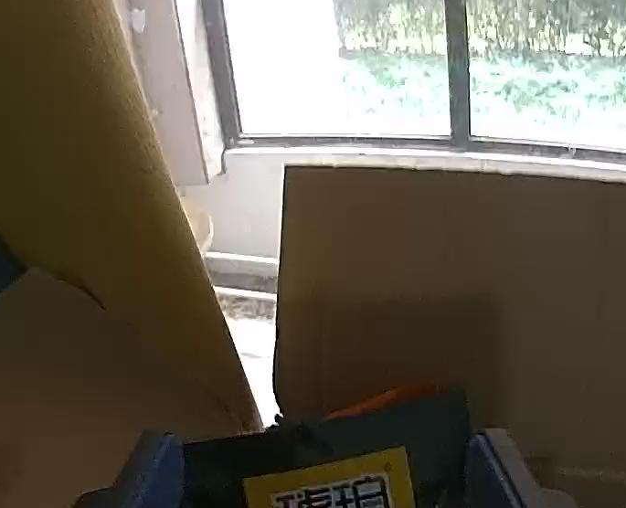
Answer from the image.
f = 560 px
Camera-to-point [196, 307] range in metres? 0.211
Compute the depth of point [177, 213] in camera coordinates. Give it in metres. 0.191
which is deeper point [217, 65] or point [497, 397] point [217, 65]
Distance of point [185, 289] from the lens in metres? 0.205
